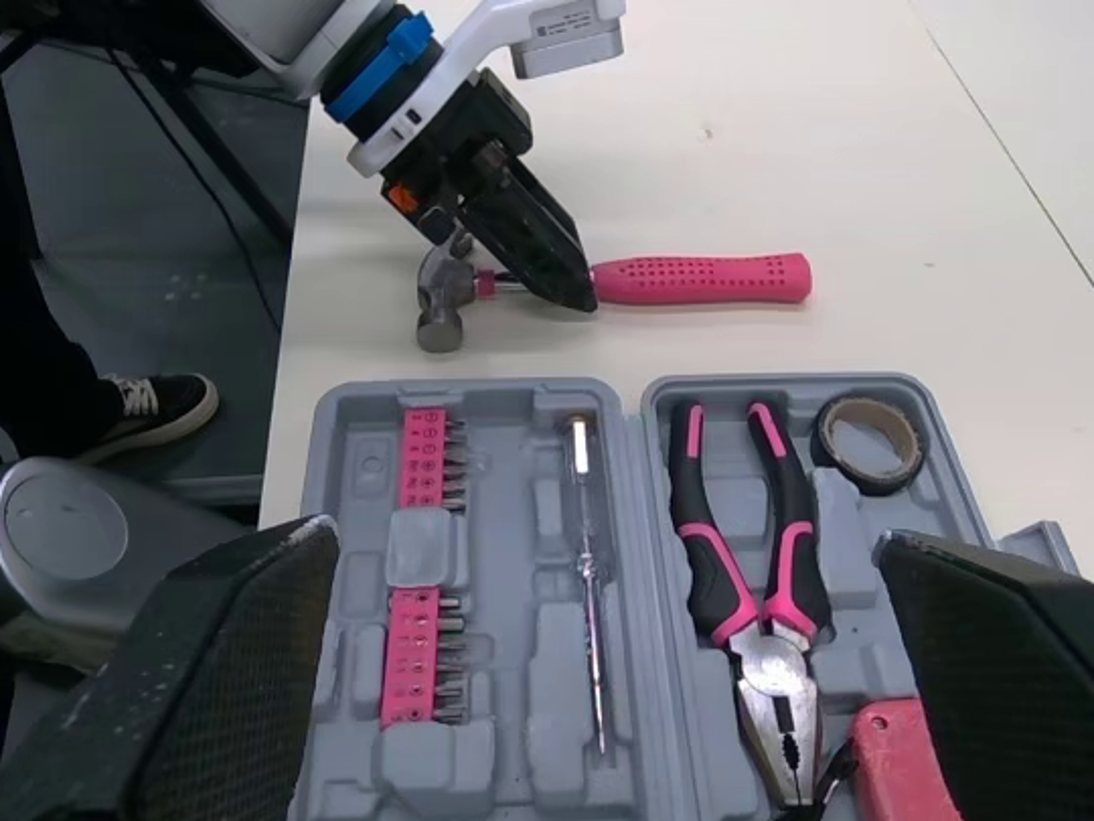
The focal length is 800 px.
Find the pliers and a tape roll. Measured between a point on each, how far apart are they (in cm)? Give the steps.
Pliers: pixel (764, 643), depth ≈ 26.1 cm
Tape roll: pixel (849, 410), depth ≈ 31.6 cm
Gap in the image plane ≈ 9.7 cm
Depth gap = 31.6 − 26.1 = 5.5 cm
Distance = √(gap in the image plane² + depth gap²) = √(9.7² + 5.5²) = 11.2 cm
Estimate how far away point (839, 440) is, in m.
0.314
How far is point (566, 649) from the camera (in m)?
0.260
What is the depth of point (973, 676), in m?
0.080
